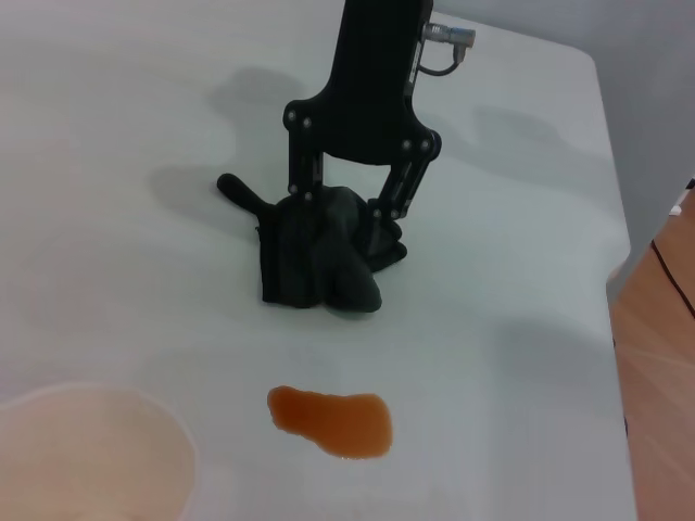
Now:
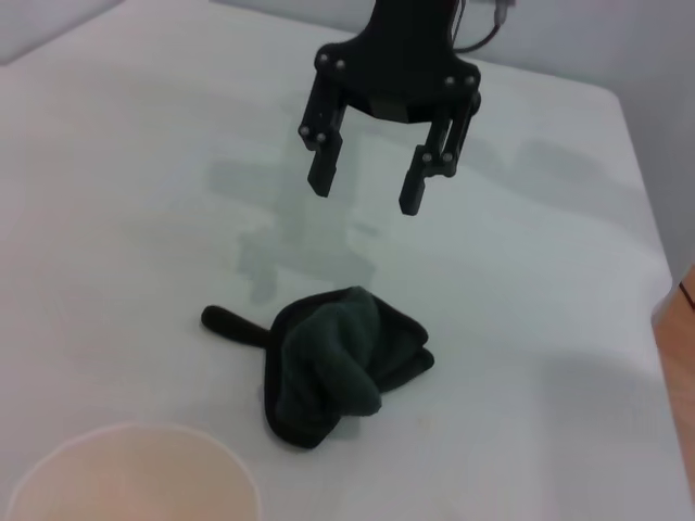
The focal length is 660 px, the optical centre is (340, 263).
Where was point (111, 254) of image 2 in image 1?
[71, 213]
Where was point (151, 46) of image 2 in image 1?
out of view
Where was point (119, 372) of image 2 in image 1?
[77, 334]
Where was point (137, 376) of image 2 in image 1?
[95, 337]
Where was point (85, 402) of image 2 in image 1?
[42, 363]
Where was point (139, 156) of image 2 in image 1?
[102, 112]
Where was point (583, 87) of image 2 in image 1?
[559, 47]
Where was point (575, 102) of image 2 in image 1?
[550, 63]
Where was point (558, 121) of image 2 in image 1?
[532, 82]
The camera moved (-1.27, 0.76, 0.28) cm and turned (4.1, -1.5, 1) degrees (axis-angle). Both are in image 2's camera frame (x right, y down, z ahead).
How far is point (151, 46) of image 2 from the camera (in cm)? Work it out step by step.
Same point in image 1: out of view, so can't triangulate
Estimated depth ≈ 69.2 cm
